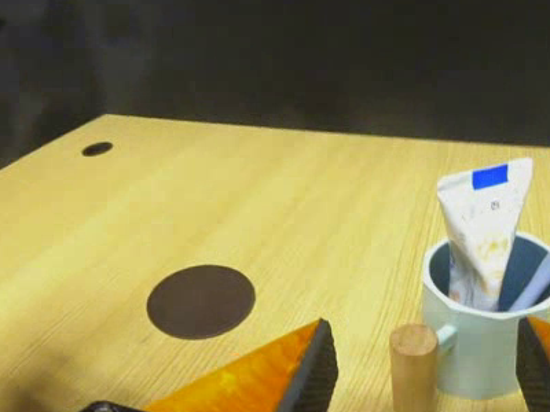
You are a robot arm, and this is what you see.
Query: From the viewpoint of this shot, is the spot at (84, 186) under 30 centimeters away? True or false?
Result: false
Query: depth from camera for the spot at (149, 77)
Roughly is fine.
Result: 69 centimeters
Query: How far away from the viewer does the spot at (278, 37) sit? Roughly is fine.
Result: 53 centimeters
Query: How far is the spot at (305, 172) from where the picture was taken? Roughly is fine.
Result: 51 centimeters
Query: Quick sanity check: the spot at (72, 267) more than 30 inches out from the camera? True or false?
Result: false
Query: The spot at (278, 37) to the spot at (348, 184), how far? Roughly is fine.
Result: 24 centimeters
